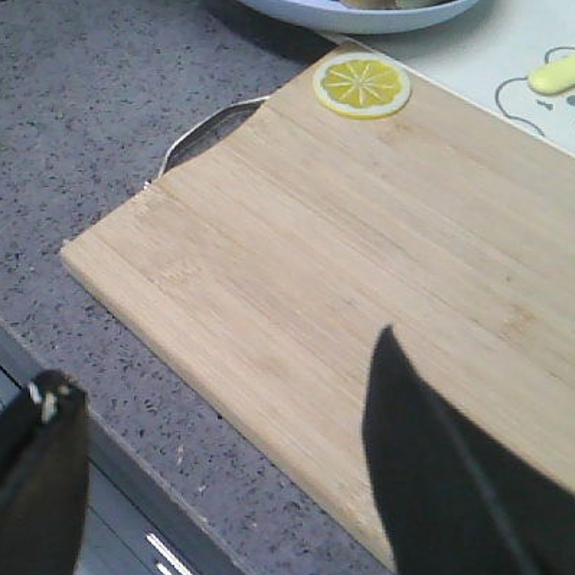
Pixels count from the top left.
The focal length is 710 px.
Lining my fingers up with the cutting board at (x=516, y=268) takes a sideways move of 5.8 in to the right.
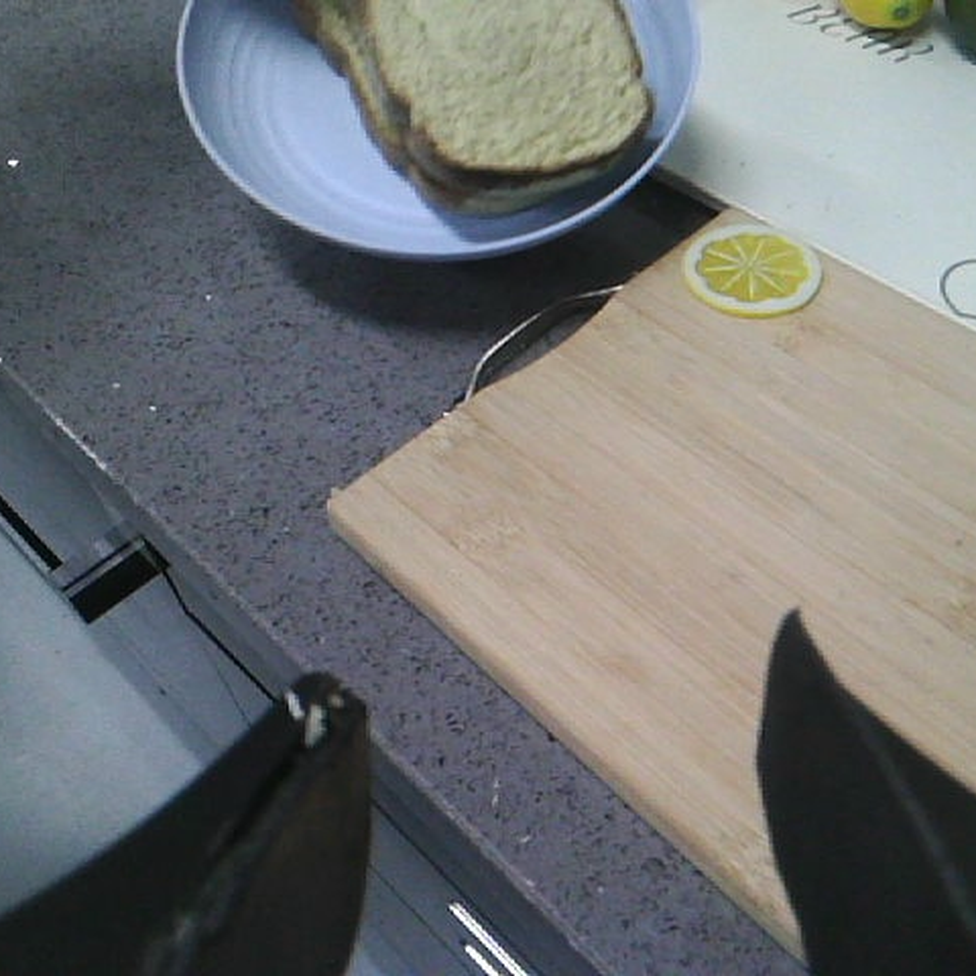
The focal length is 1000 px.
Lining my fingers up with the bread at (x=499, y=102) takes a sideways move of 0.8 in to the left.
